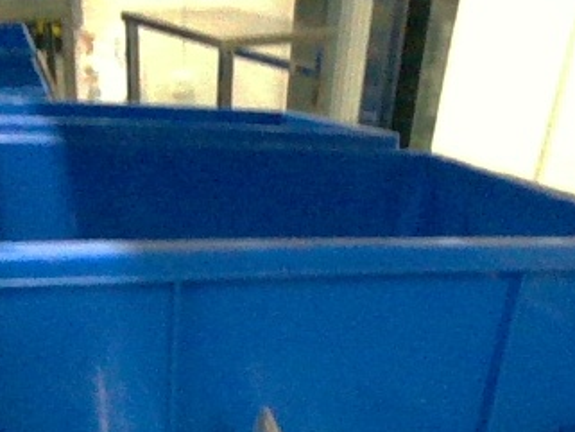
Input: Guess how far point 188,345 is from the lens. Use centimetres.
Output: 34.3 cm
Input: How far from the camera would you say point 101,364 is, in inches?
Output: 13.1 in
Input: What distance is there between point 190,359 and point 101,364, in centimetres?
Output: 4.3 cm
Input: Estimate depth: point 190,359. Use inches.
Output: 13.6 in
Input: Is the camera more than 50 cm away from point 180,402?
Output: No
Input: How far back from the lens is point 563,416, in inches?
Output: 17.9 in
